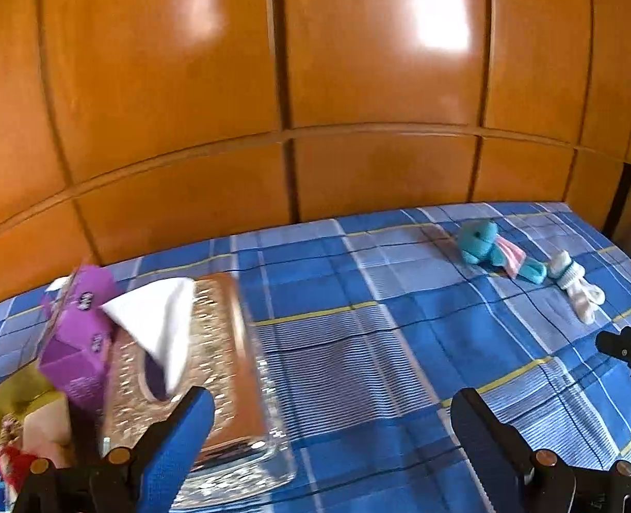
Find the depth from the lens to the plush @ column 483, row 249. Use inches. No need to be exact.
17

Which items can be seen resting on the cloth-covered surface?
A tissue box, a purple carton, a small teal toy-like item and a white cloth-like item.

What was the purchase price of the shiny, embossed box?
The purchase price cannot be determined from the photo.

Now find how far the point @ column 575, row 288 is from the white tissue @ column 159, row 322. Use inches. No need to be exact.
21

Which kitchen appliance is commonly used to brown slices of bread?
A toaster.

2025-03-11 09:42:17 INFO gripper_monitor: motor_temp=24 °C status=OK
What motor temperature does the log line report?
The log line reports a motor temperature of 24 °C.

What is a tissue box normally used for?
It is normally used to hold tissues and dispense them one at a time.

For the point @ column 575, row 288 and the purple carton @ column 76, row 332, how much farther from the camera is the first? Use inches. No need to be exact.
7

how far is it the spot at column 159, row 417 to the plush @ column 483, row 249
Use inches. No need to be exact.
18

